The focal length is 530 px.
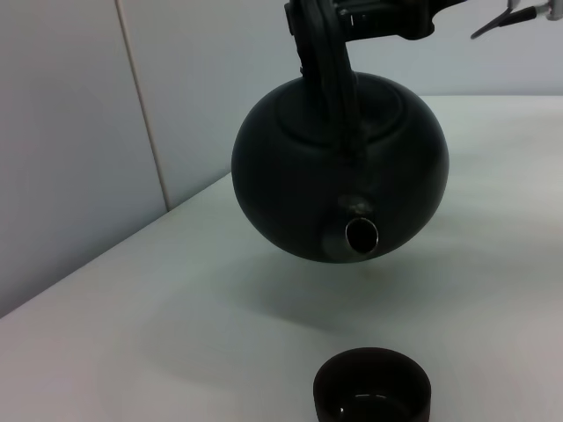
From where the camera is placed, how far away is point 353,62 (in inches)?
30.82

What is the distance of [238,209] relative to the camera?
19.65 inches

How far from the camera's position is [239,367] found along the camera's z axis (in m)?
0.304

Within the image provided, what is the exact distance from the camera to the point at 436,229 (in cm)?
41.2

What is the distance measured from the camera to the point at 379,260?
0.384 m

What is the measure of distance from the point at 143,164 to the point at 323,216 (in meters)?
0.280

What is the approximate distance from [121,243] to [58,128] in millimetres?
111

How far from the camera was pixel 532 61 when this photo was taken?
0.673m

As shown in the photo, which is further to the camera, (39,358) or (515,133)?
(515,133)

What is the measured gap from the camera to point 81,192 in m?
0.444

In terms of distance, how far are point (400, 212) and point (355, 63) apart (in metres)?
0.566

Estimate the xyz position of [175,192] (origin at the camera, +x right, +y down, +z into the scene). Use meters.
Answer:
(-0.100, -0.020, 0.534)

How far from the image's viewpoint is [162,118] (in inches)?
19.82

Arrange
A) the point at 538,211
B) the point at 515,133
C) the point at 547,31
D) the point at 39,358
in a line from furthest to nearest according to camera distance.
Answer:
the point at 547,31 > the point at 515,133 > the point at 538,211 > the point at 39,358

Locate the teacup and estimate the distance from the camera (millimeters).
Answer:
(374, 387), 259 millimeters

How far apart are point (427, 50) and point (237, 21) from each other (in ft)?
0.958

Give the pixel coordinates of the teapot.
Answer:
(343,168)

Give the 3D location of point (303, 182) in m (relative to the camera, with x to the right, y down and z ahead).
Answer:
(0.013, -0.015, 0.261)

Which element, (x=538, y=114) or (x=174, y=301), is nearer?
(x=174, y=301)
